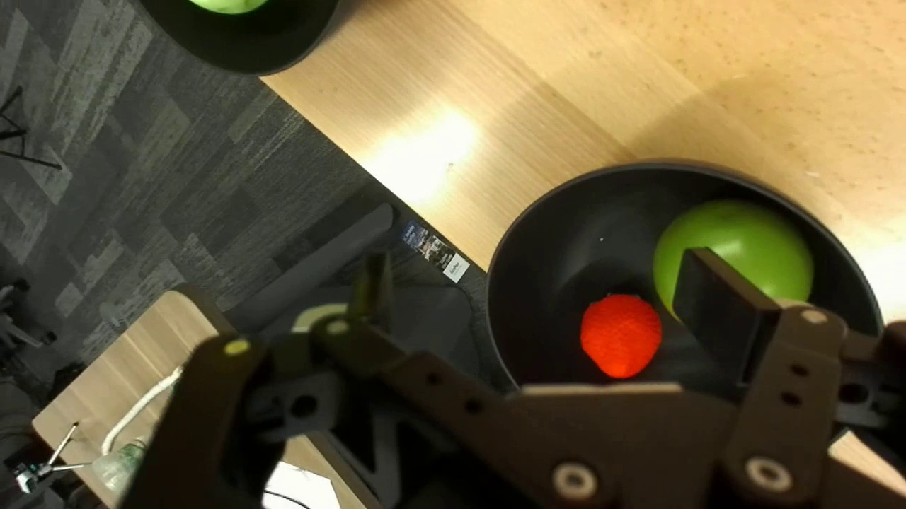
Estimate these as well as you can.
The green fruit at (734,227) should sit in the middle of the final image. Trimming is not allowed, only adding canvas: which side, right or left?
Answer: right
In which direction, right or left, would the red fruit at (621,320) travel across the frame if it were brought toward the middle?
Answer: left
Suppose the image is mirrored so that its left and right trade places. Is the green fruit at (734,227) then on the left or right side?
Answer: left
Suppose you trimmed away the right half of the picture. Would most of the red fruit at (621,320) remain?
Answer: no
